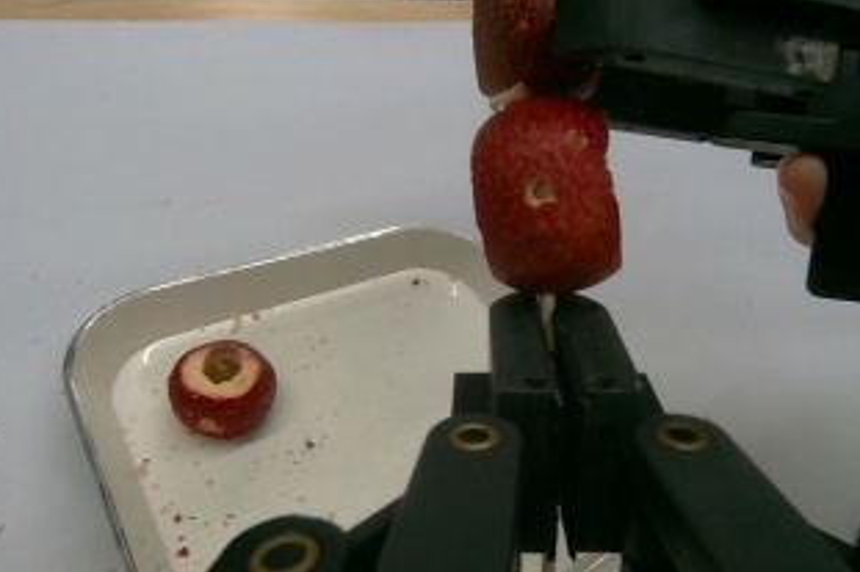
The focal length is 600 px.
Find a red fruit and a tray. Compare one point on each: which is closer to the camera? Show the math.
Red fruit: pixel (543, 197), depth ≈ 7.7 cm
Tray: pixel (358, 310), depth ≈ 22.7 cm
Depths: 7.7 < 22.7
Closer to the camera: red fruit
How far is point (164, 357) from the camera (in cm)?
19.3
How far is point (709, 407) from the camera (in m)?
0.240
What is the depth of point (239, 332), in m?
0.207
